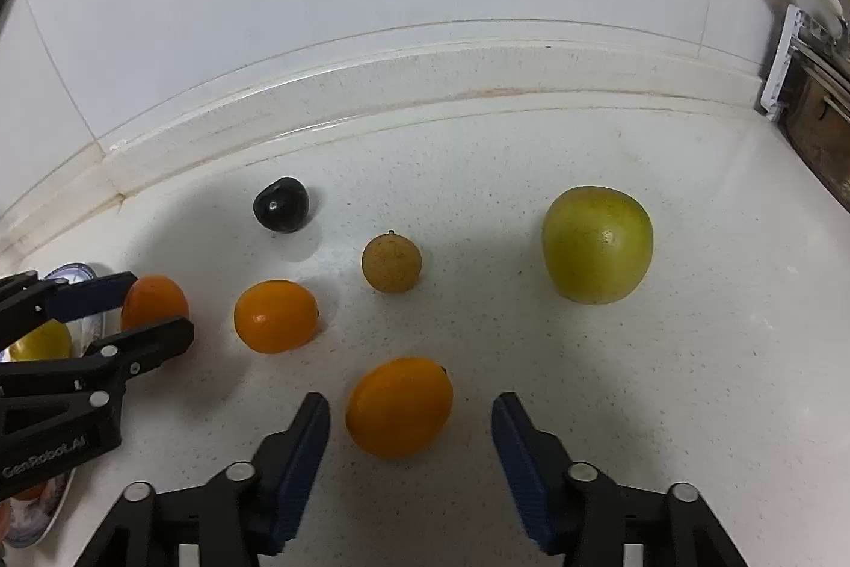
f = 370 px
> If you set the small dark fruit at <283, 202> next to the yellow-green fruit at <597, 232> on a table, which would be smaller? Return JSON.
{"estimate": "small dark fruit"}
> For the yellow-green fruit at <597, 232>, the stationary target, which direction must the small dark fruit at <283, 202> be moved horizontally in the image? Return JSON.
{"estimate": "right"}
> Seen from the wrist camera, is moving the yellow-green fruit at <597, 232> toward the small tan fruit at <390, 259> a move to the right or to the left? Return JSON.
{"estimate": "left"}
> Taking the small dark fruit at <283, 202> as the reference, is the yellow-green fruit at <597, 232> farther or closer from the camera's point of view? Return JSON.
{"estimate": "closer"}
> is the small tan fruit at <390, 259> narrow enough for a gripper opening of 58 mm? Return JSON.
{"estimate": true}
